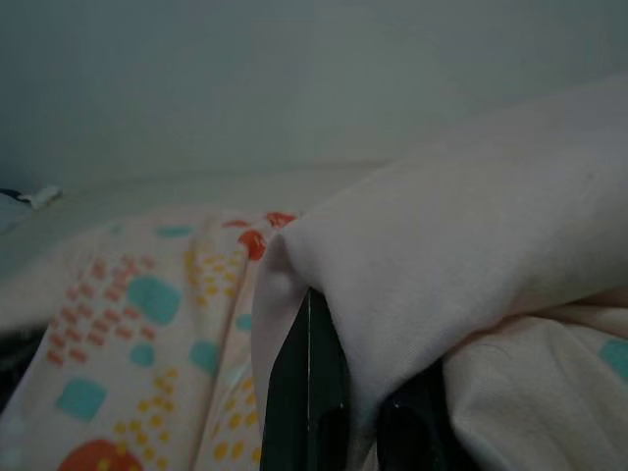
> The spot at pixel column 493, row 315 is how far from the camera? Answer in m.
0.067 m
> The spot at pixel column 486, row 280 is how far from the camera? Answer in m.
0.067 m
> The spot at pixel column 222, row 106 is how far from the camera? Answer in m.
0.875 m
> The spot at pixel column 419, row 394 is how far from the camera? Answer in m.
0.062 m
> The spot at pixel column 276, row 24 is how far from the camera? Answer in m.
0.812 m
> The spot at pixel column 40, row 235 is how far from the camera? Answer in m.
0.770 m
